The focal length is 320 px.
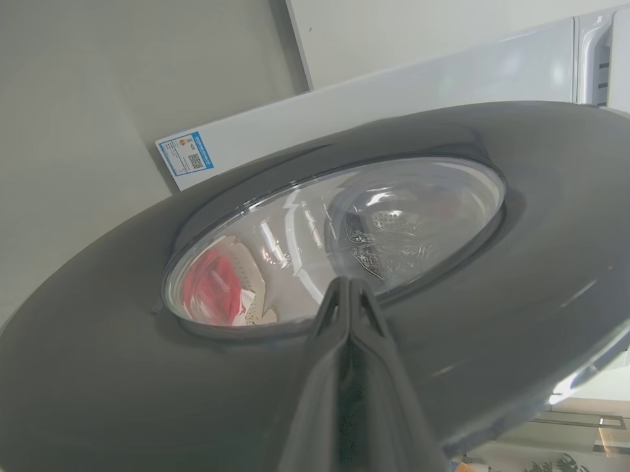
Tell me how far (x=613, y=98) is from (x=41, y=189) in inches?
29.97

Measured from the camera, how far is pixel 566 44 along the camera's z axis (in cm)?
33.2

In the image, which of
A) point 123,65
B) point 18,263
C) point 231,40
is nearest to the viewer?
point 18,263

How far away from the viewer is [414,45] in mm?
833

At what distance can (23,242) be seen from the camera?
0.452 metres

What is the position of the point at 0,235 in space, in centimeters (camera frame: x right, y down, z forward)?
(-40.5, 0.0, 43.1)

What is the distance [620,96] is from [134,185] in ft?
2.439

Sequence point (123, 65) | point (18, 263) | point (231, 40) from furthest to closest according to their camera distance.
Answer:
point (231, 40) → point (123, 65) → point (18, 263)

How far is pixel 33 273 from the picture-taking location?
0.459 metres

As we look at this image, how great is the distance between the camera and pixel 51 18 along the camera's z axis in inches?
20.24

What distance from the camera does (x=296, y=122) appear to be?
49.4 cm

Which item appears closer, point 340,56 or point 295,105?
point 295,105

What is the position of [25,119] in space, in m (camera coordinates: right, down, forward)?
(-0.407, -0.164, 0.472)

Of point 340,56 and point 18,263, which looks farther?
point 340,56

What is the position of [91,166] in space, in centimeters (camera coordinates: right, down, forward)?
(-36.3, -11.4, 55.0)

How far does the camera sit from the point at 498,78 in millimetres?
382

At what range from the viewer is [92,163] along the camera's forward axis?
1.805 feet

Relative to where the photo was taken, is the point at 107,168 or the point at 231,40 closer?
the point at 107,168

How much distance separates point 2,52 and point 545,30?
694 millimetres

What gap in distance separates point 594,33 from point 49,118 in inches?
28.50

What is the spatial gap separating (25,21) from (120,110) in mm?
166

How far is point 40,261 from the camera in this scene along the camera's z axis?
1.538ft

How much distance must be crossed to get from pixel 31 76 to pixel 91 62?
0.354ft
